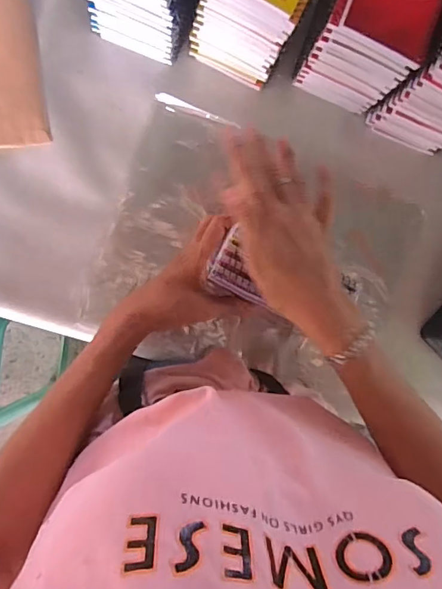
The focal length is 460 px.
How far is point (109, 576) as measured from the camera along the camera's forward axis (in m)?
0.209

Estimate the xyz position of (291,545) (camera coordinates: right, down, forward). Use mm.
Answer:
(35, 123, 236)

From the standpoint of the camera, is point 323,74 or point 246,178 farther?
point 323,74

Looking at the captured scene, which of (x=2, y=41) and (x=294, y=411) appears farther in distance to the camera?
(x=2, y=41)

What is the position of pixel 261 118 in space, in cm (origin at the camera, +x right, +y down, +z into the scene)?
(4.8, -20.6, 52.0)

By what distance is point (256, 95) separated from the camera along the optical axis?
1.660ft

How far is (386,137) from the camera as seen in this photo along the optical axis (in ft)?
1.727

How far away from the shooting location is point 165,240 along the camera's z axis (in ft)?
1.624

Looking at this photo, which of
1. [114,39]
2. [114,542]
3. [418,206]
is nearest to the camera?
[114,542]

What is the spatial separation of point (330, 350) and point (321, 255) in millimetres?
73

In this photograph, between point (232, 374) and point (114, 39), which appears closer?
point (232, 374)

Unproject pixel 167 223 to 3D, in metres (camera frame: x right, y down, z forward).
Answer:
(-0.059, -0.079, 0.496)

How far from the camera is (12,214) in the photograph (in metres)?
0.466

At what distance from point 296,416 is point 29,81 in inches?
16.35

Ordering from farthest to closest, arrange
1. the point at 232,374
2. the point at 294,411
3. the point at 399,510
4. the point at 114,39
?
1. the point at 114,39
2. the point at 232,374
3. the point at 294,411
4. the point at 399,510

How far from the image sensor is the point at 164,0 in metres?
0.382

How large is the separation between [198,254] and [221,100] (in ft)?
0.661

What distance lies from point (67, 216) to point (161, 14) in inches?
8.58

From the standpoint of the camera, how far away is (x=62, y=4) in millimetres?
460

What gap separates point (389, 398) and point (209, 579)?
20.2 cm

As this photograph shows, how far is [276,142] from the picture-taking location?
0.413m

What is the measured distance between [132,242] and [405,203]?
32.6 centimetres

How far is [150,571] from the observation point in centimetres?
20.9
